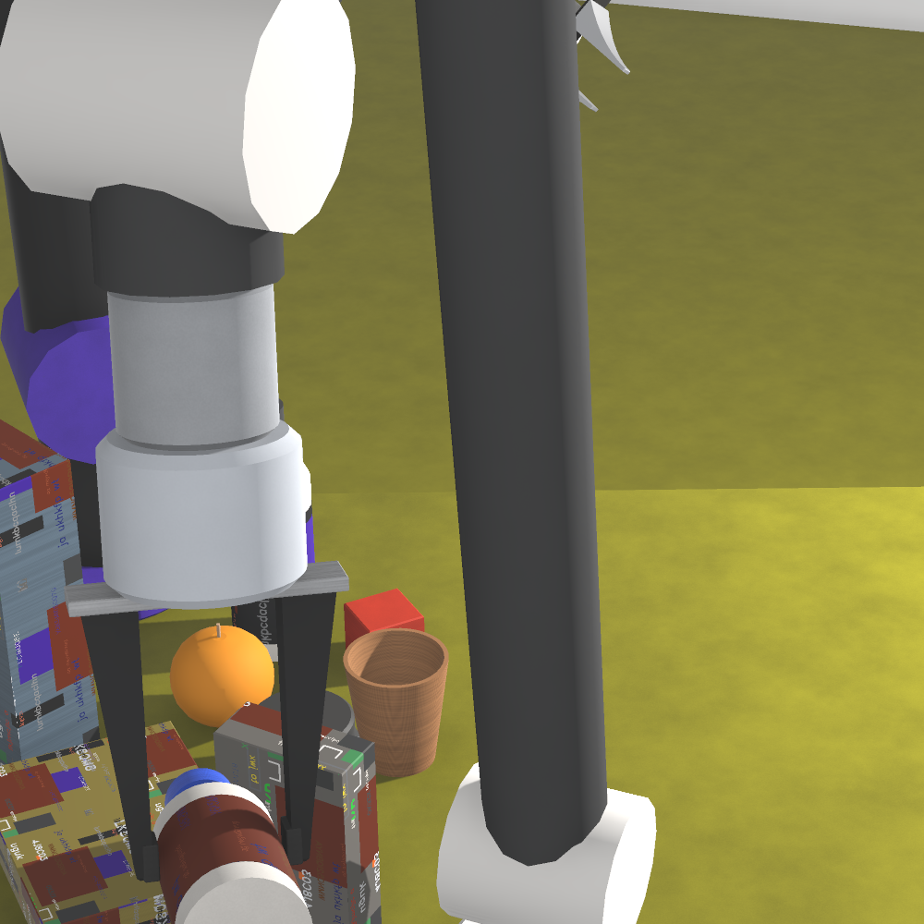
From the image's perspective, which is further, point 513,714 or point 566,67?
point 513,714

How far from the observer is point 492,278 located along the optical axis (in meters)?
1.128

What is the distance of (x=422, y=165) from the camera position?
413.5 cm

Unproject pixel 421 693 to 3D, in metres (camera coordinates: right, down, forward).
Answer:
(-0.026, 0.151, 1.603)

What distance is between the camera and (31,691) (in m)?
1.606

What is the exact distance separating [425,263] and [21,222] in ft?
7.009

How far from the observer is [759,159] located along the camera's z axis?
413.9 cm

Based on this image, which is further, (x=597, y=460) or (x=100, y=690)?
(x=597, y=460)

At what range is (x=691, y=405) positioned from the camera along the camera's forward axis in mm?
3391

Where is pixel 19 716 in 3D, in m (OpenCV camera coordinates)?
(-0.290, 0.167, 1.606)

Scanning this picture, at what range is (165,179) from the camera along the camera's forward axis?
2.847 ft

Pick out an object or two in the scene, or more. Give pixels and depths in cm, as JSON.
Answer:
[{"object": "cup", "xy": [398, 696], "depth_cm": 159.8}]

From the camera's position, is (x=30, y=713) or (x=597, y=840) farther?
(x=30, y=713)

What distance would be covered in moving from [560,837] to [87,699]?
1.409ft

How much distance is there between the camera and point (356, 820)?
1.406 metres

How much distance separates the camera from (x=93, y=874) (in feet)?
4.941

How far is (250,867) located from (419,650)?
73.7cm

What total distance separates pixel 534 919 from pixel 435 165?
18.47 inches
